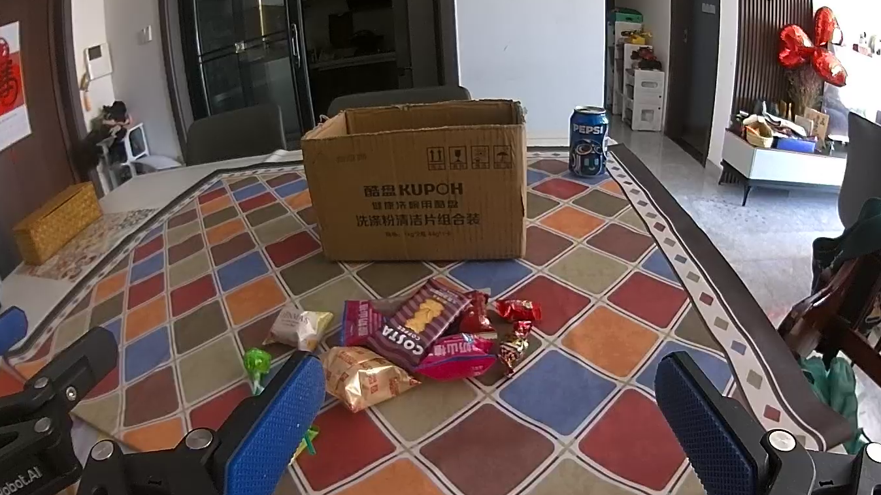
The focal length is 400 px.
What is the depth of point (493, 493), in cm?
20.4
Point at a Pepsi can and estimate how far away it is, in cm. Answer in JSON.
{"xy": [587, 143], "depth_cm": 60.7}
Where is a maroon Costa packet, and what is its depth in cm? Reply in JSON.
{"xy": [415, 324], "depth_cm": 30.8}
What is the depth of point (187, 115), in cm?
161.8
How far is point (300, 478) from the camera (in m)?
0.21
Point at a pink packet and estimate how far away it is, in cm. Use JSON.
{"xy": [459, 357], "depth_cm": 26.7}
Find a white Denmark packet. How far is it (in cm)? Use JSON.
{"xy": [299, 327], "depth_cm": 31.1}
